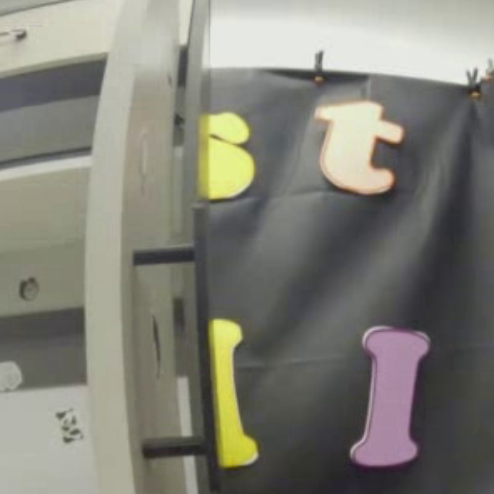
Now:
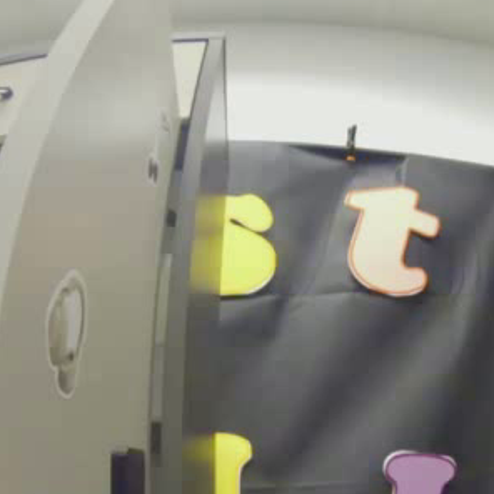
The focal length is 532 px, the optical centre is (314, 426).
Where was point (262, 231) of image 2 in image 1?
[240, 143]
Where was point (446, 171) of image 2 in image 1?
[408, 87]
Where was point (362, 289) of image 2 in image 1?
[335, 189]
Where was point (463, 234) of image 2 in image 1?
[425, 140]
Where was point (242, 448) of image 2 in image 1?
[233, 331]
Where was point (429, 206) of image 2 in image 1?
[393, 116]
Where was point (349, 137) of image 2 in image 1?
[317, 61]
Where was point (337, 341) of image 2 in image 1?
[314, 234]
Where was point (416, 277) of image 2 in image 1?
[383, 177]
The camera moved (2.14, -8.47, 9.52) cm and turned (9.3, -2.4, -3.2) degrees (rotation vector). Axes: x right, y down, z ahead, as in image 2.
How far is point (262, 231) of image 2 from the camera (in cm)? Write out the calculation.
In image 1: (240, 143)
Lens distortion: too large to triangulate
Depth ≈ 101.9 cm
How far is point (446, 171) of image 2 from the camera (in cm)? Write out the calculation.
In image 1: (408, 87)
Lens distortion: too large to triangulate
Depth ≈ 110.3 cm
